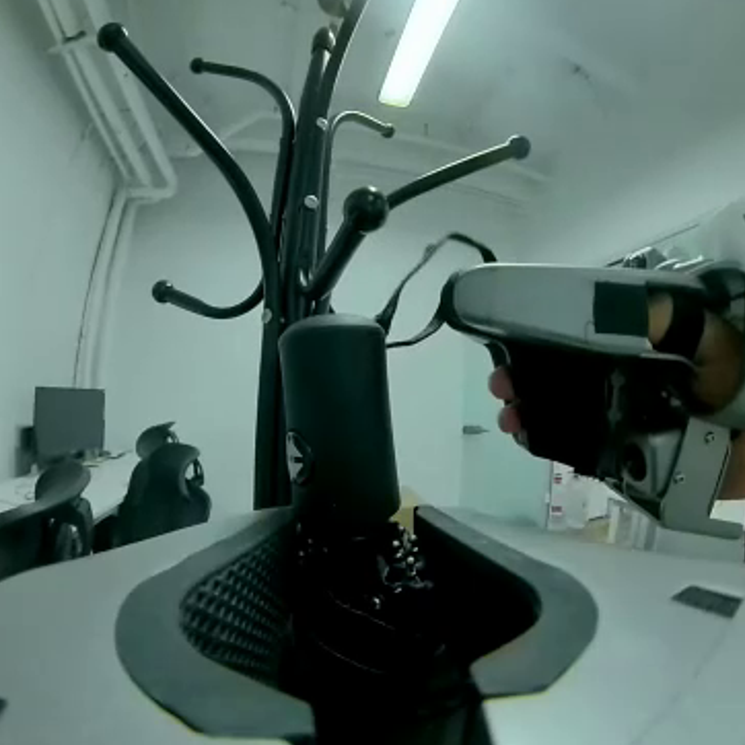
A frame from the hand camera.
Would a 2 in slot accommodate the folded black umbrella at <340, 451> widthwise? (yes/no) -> Yes
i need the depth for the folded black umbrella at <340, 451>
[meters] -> 0.087 m
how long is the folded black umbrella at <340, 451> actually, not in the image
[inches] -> 2.5 in
